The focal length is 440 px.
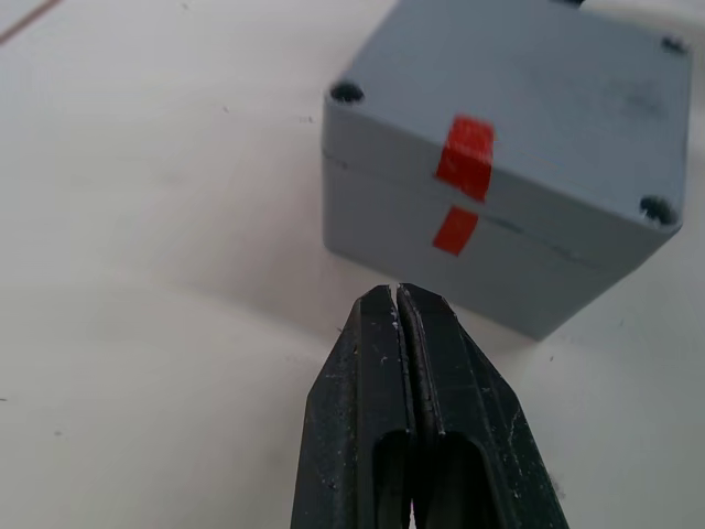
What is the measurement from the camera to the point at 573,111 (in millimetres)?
97

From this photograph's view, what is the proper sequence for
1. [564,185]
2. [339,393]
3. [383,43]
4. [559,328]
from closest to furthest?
[339,393] → [564,185] → [383,43] → [559,328]

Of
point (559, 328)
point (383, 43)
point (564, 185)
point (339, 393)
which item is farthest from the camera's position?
point (559, 328)

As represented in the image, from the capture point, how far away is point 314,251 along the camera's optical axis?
0.457ft

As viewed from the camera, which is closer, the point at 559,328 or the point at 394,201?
the point at 394,201

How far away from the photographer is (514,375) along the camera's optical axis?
12.5 cm

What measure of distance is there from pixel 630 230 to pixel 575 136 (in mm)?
23

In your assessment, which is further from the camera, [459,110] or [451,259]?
[451,259]

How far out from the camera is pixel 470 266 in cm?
11.3

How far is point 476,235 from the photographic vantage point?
0.103 m

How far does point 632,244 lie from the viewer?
0.088 meters

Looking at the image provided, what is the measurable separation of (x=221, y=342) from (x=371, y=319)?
61 millimetres

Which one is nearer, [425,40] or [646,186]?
[646,186]

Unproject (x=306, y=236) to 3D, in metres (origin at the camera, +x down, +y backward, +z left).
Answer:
(-0.009, -0.142, 0.015)

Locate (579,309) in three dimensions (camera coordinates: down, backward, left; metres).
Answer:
(0.012, -0.110, -0.058)

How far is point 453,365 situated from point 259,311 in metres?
0.075

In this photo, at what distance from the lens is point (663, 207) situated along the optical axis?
0.084 metres

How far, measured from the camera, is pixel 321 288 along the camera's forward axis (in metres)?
0.133

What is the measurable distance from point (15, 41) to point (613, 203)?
0.233 m

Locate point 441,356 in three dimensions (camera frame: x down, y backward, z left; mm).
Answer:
(15, -67, -14)

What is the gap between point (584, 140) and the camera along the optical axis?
0.302 feet

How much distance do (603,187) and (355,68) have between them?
0.059 metres

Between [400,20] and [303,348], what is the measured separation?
0.302ft
